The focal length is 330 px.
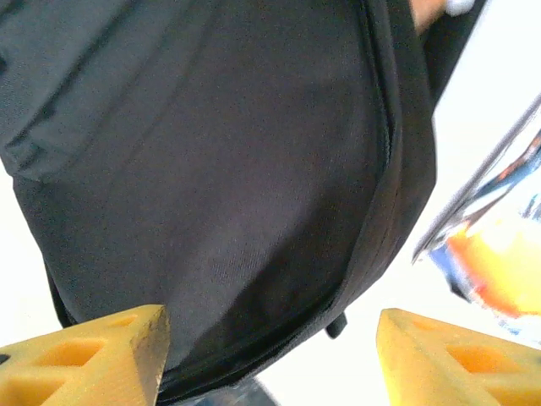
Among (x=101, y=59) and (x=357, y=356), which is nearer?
(x=101, y=59)

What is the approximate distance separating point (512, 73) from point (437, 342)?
17.9cm

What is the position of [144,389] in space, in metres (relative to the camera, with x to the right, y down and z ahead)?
(-0.030, 0.046, 0.080)

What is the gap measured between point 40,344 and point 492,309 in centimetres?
22.8

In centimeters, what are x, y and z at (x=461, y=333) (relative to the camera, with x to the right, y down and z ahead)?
(4.4, 3.0, 7.4)

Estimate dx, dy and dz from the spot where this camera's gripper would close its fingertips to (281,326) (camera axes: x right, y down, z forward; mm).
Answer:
(6, 30, 75)

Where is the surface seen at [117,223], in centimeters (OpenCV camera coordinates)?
(-10.7, 1.6, 23.4)

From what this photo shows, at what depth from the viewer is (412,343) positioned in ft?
0.237

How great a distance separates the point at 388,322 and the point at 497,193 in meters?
0.147

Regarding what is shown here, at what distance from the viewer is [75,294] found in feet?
0.749

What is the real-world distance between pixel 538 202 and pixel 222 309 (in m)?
0.182

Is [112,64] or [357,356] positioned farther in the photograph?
[357,356]

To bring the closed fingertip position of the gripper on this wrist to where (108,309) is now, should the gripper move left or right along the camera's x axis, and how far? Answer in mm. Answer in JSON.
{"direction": "left", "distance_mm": 109}

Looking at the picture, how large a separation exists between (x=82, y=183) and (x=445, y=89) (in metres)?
0.254

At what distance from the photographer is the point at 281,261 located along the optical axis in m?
0.174

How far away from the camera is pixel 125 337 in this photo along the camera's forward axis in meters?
0.072

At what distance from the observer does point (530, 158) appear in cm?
17.8

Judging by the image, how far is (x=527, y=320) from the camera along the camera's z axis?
0.194m

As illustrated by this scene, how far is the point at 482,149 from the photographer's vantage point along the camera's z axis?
19.6cm

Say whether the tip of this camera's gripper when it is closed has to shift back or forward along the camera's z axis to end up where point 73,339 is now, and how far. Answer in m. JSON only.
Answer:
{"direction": "back", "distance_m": 0.022}

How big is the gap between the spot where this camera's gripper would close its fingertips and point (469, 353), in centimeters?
4.8

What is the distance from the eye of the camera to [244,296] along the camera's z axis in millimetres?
180

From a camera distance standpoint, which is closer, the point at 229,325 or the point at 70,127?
the point at 229,325

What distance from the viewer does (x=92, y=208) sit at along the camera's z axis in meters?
0.241

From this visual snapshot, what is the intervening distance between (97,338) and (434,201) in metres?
0.209
